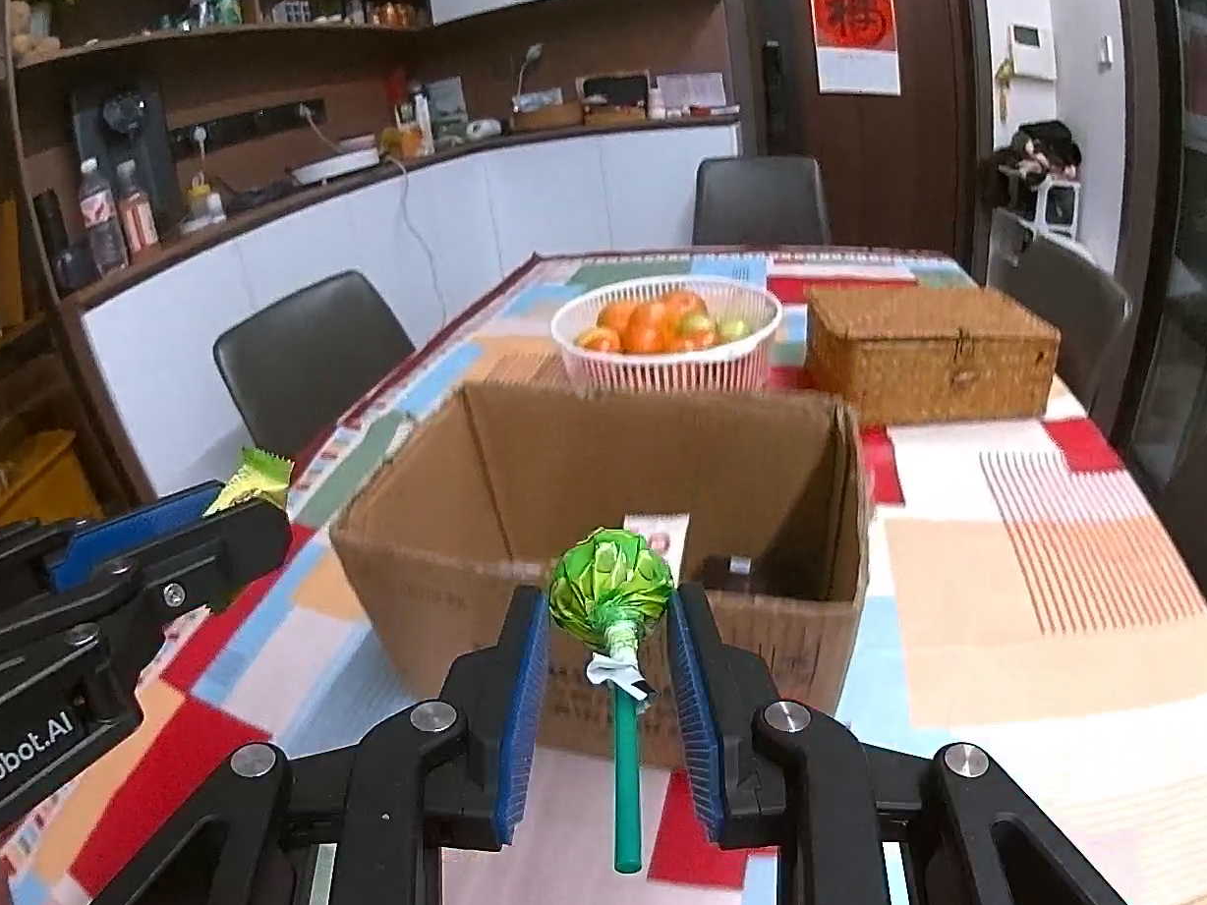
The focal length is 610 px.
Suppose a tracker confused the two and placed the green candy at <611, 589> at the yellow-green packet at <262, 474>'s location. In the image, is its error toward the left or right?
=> left
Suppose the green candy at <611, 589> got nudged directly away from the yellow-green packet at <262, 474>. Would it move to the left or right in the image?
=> right
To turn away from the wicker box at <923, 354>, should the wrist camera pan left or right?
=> left
